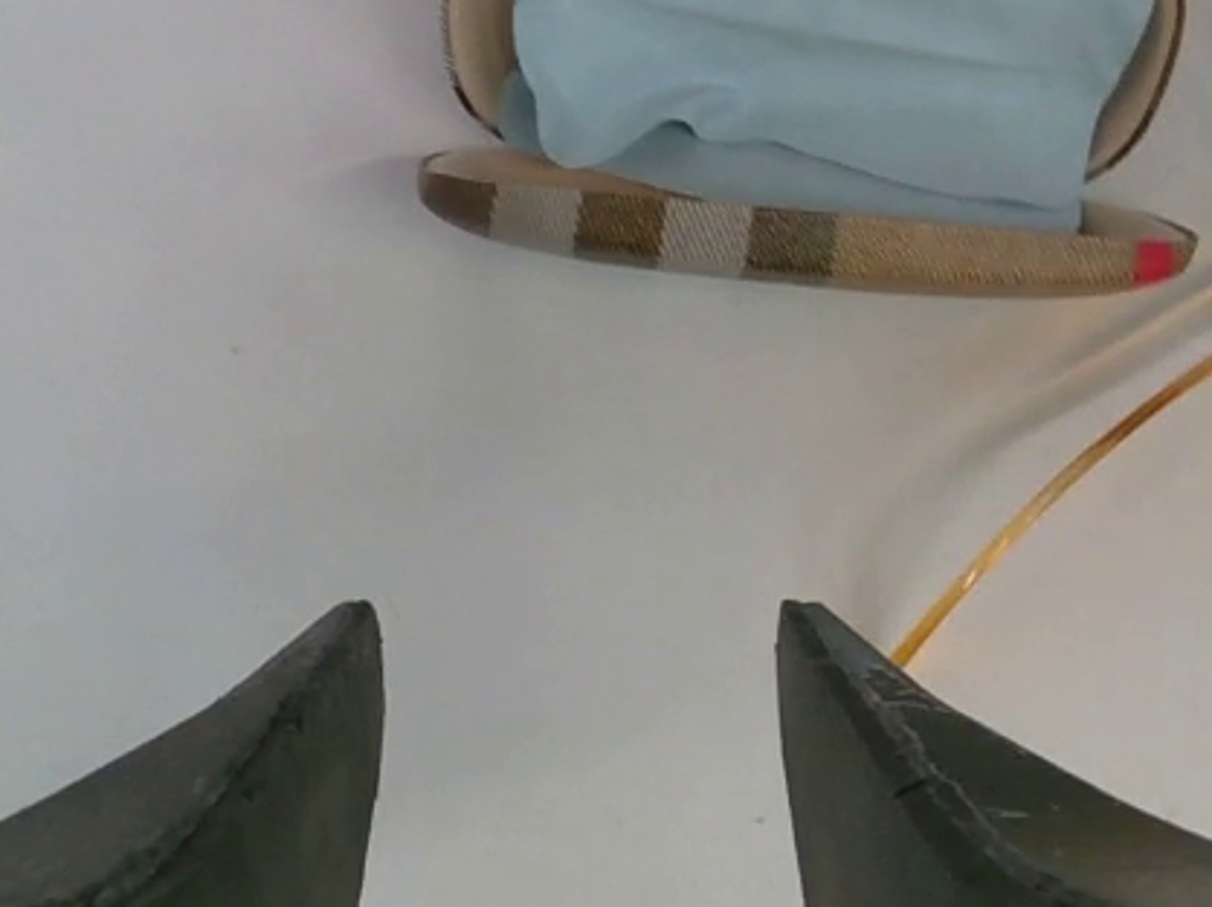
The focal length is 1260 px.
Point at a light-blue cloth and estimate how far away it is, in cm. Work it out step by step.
Position in the image: (804, 68)
Endpoints: (514, 30), (1101, 108)
Size in pixels = √((1101 - 514)² + (108 - 30)²) = 592 px
Real size ≈ 13.2 cm
Distance = focal length · real size / size in pixels = 1260 · 13.2 / 592 = 28.1 cm
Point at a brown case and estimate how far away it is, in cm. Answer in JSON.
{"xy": [598, 218], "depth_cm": 23.6}
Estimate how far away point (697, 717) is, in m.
0.26
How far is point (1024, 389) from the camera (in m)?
0.28
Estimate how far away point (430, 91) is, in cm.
30.2
